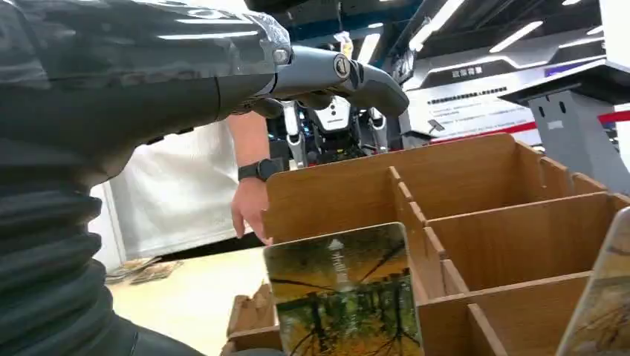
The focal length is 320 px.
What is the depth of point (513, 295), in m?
0.127
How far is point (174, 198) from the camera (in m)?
0.653
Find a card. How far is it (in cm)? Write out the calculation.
Position in the image: (344, 296)
Edge pixels: (275, 309), (411, 288)
Span in the image = √((411 − 275)² + (309 − 288)²) = 138 px
Actual span ≈ 5.3 cm
Distance from the camera = focal length × actual span / span in the image = 320 × 5.3 / 138 = 12.3 cm
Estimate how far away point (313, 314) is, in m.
0.124
